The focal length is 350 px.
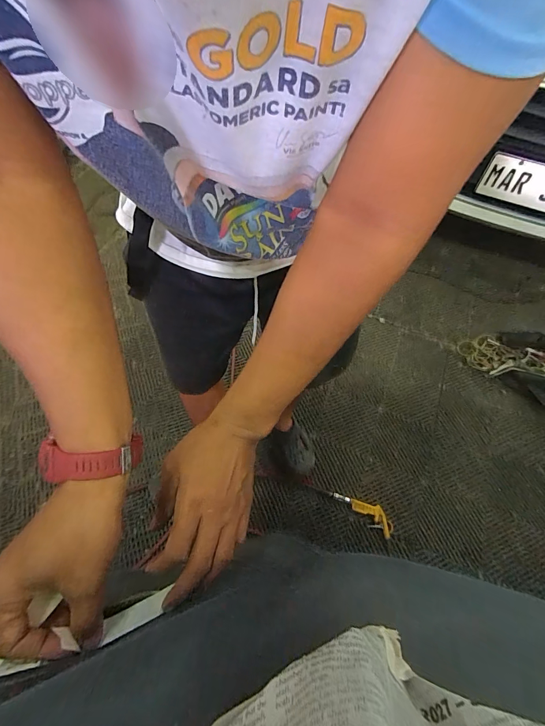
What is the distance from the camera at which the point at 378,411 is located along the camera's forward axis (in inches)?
51.41

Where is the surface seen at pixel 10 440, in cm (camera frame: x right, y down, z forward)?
(-88.4, 26.0, 117.0)

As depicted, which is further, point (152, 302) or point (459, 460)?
point (459, 460)

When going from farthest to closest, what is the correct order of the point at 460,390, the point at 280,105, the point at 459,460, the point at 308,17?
the point at 460,390 > the point at 459,460 > the point at 280,105 > the point at 308,17

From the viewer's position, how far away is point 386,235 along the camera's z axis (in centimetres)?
25.8

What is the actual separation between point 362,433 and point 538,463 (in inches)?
25.07

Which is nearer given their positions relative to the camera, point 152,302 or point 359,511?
point 152,302

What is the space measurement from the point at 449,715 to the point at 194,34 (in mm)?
361

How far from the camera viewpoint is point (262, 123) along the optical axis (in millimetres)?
232

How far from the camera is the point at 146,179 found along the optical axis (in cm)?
25.4

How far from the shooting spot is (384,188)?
0.243m

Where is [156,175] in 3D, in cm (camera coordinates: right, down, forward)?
(-8.4, -13.6, 25.2)

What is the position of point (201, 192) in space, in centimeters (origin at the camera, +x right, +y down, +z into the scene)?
(-6.3, -15.2, 31.0)

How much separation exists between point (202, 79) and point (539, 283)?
79.90 inches

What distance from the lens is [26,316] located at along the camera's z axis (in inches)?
9.56

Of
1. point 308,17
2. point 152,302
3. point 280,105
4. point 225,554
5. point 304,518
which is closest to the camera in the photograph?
point 308,17

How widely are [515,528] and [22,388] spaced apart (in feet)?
5.727

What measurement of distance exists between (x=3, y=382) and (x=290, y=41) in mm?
1481

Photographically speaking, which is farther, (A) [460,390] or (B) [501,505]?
(A) [460,390]

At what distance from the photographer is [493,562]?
3.406ft

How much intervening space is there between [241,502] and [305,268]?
23.6 cm

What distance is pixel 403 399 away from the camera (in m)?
1.351

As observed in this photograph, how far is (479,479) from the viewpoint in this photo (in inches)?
47.70
